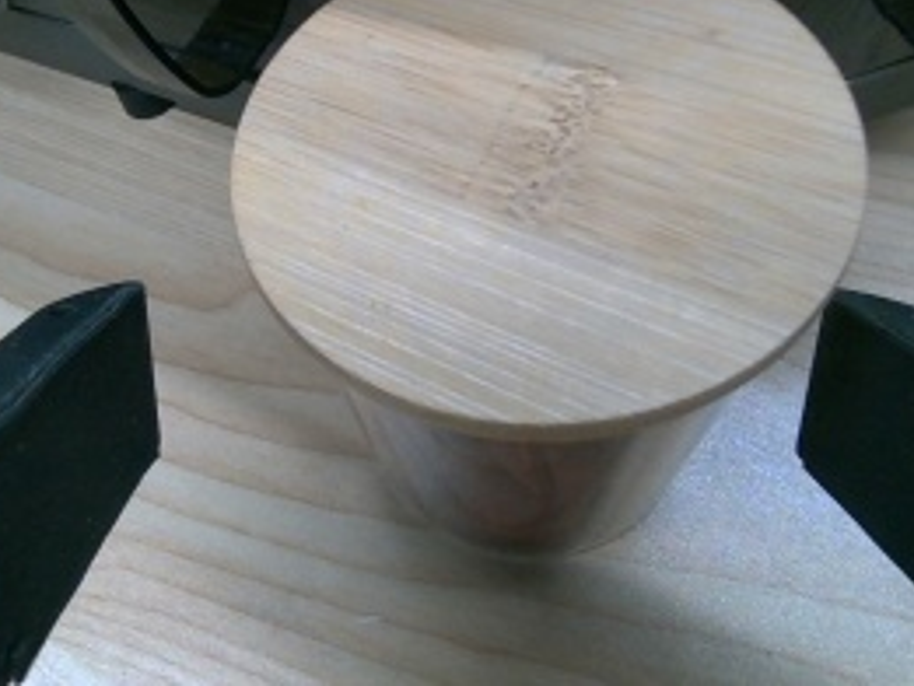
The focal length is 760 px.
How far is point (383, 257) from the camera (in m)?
0.08
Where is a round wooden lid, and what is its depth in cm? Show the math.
Position in the image: (548, 180)
Edge pixels: (232, 187), (863, 187)
Size in the image = 863 - 232 = 631 px
Physical size: about 6.5 cm
Distance from the camera = focal length * physical size / size in the image = 760 * 6.5 / 631 = 7.8 cm
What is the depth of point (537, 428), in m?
0.07
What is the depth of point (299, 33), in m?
0.10
